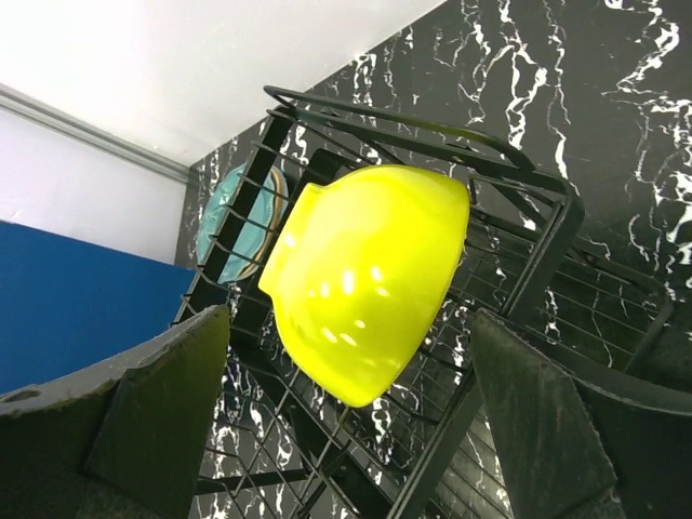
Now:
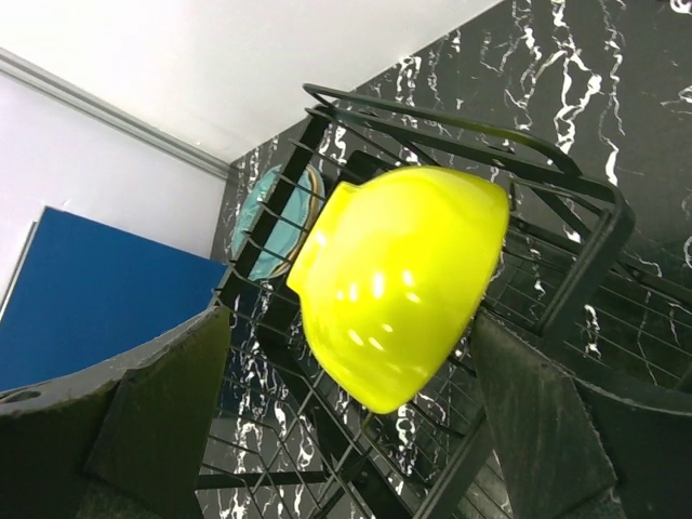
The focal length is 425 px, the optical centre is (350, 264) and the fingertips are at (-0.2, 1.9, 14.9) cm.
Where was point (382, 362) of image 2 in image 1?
[356, 357]
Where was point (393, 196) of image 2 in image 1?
[360, 196]
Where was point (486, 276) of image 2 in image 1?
[451, 267]
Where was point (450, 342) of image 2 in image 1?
[420, 333]
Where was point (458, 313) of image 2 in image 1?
[427, 304]
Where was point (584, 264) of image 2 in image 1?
[541, 253]
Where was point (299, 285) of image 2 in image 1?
[272, 286]
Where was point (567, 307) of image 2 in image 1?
[527, 293]
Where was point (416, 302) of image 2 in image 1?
[386, 296]
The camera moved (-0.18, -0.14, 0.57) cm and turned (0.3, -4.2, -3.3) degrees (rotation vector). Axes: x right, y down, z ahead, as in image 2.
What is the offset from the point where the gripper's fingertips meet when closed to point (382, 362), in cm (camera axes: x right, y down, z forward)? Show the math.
Same point in image 1: (356, 357)
Lens distortion: small
Corrected for the turn = (356, 357) rotated by (-0.3, 4.2, 3.3) degrees = (382, 361)
Shift in y = 361 - 362 = -1 px, too small to triangulate
Estimated depth ≈ 14.8 cm
Right of the camera = (x - centre x) * depth / focal length = (382 - 350) * 14.8 / 425 = 1.1 cm
Down from the camera = (y - centre y) * depth / focal length = (362 - 264) * 14.8 / 425 = 3.4 cm
From the fingertips = (right, down, depth) - fingertips = (1.1, 3.4, 14.8) - (-0.2, 1.9, 14.9) = (1.3, 1.5, -0.1) cm
If I closed now, would that point be between the fingertips? yes
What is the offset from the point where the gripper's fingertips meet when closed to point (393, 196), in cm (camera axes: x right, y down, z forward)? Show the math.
Same point in image 1: (360, 196)
Lens distortion: small
Corrected for the turn = (360, 196) rotated by (-0.3, 4.2, 3.3) degrees = (395, 200)
Shift in y = 200 - 196 = 4 px, too small to triangulate
Estimated depth ≈ 15.7 cm
Right of the camera = (x - centre x) * depth / focal length = (393 - 350) * 15.7 / 425 = 1.6 cm
Down from the camera = (y - centre y) * depth / focal length = (196 - 264) * 15.7 / 425 = -2.5 cm
From the fingertips = (right, down, depth) - fingertips = (1.6, -2.5, 15.7) - (-0.2, 1.9, 14.9) = (1.8, -4.4, 0.8) cm
If I closed now, would that point be between the fingertips? no
